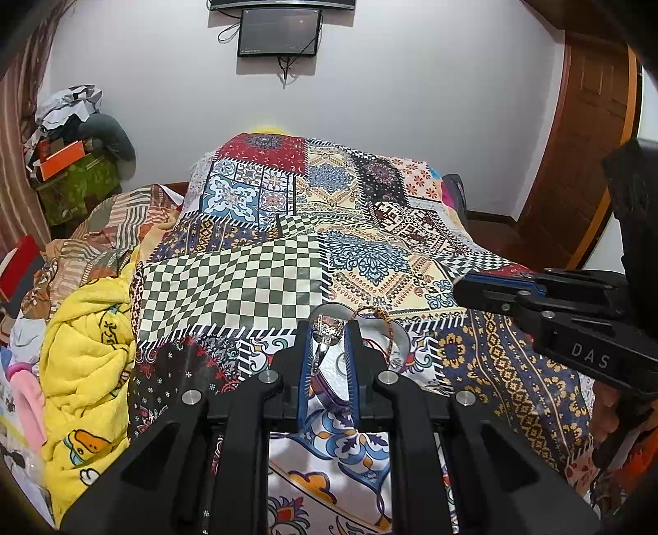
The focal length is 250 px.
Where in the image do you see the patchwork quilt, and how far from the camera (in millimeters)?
(230,283), 258 millimeters

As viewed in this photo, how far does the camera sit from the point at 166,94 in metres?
0.934

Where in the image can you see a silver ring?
(324, 329)

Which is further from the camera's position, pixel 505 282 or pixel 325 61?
pixel 325 61

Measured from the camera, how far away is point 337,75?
42.04 inches

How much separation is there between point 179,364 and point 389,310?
227 mm

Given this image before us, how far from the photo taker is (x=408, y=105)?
3.965 ft

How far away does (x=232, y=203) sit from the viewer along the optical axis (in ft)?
1.590

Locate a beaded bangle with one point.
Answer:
(378, 313)

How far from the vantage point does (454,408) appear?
0.061 m

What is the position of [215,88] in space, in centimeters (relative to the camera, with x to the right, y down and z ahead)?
(-61.1, -93.8, 99.9)

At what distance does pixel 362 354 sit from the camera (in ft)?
0.309

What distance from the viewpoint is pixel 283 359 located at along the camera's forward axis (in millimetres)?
89

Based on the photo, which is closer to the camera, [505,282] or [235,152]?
[505,282]

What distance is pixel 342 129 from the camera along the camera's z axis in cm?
128.6

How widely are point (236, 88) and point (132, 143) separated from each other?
73.4 centimetres

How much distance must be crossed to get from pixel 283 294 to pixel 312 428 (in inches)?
5.57

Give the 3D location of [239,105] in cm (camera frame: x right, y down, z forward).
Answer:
(-48.7, -85.9, 109.7)

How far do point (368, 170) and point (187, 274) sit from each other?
1.859 feet

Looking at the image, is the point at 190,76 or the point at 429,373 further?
the point at 190,76
